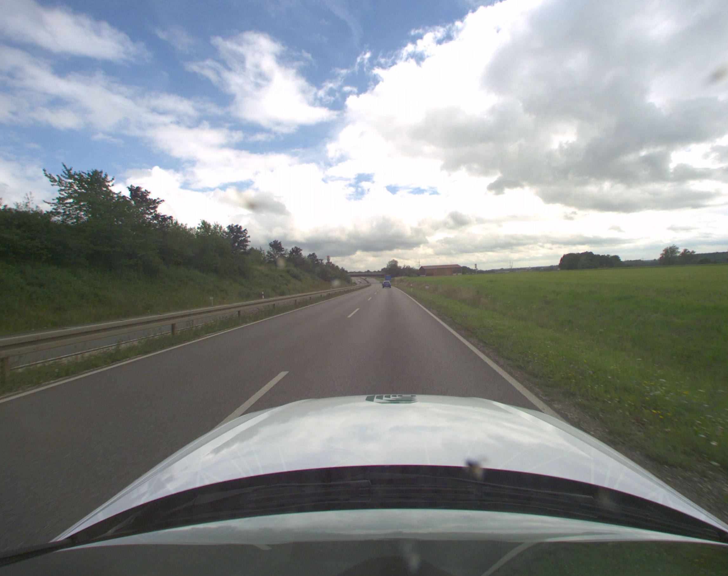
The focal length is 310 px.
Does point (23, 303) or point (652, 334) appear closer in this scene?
point (652, 334)

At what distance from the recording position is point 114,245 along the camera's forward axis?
27.9 meters

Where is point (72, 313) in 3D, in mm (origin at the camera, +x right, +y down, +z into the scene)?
(-18236, 1532, 20976)

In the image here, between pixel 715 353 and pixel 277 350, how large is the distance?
28.3ft

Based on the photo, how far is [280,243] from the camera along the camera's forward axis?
76.6 meters

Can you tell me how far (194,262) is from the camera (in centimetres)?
4231

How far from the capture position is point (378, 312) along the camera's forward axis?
14.7m

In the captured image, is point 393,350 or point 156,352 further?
point 156,352

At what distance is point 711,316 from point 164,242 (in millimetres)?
42720

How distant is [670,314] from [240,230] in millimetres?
59162

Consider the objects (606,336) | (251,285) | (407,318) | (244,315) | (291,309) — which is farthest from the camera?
(251,285)

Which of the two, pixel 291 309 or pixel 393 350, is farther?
pixel 291 309

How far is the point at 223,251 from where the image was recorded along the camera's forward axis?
48297 millimetres

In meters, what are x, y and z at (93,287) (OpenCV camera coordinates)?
(-20.36, -0.07, 25.05)

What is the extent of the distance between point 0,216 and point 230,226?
111 ft

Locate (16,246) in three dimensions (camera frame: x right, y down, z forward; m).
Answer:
(-22.69, -2.71, 22.01)

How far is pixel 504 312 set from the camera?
1471 cm

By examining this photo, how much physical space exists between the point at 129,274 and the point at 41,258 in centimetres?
557

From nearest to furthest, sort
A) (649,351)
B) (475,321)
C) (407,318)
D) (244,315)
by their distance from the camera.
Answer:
1. (649,351)
2. (475,321)
3. (407,318)
4. (244,315)

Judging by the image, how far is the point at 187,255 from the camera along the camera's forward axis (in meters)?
38.5

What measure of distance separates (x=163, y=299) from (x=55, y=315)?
9.64 m

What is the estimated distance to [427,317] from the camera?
40.1ft

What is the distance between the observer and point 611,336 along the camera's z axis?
7548 millimetres
